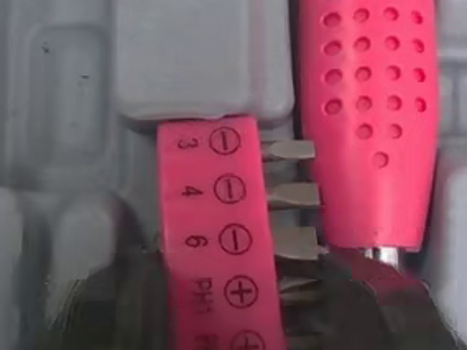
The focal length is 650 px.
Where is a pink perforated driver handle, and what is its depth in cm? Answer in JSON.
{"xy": [367, 28], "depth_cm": 10.4}
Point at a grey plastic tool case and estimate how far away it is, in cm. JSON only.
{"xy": [27, 179], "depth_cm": 11.3}
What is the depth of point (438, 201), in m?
0.104
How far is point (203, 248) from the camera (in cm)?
9.6
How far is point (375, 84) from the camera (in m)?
0.102
